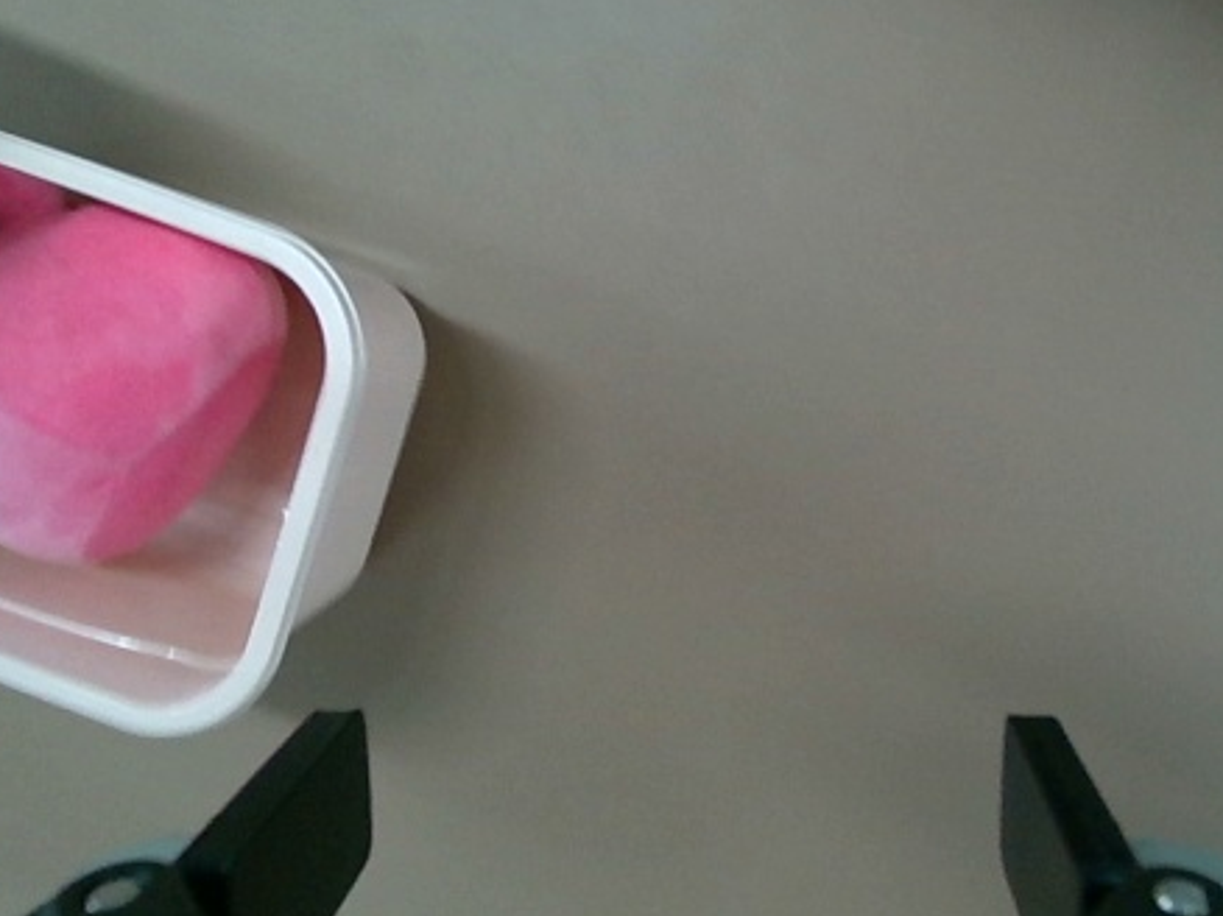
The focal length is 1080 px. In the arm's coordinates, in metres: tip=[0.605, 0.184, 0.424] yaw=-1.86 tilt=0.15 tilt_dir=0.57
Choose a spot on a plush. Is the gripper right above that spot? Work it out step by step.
Plush: pixel (101, 344)
Spot straight below the gripper: (831, 445)
Error right in the picture ≈ -0.320 m
Error up in the picture ≈ 0.059 m
Picture right, in the arm's axes = (cos(yaw), sin(yaw)) = (cos(-1.86), sin(-1.86)) = (-0.285, -0.958)
Picture up, in the arm's axes = (-sin(yaw), cos(yaw)) = (0.958, -0.285)
Move = error right × picture right + error up × picture up = -0.320 × (-0.285, -0.958) + 0.059 × (0.958, -0.285) = (0.148, 0.290) m
Target = tip + move = (0.605, 0.184) + (0.148, 0.290) = (0.753, 0.474) m
Length of the move = √(0.148² + 0.290²) = 0.326 m
Lined up (within 0.02 m)? 0.326 ≥ 0.02, so no
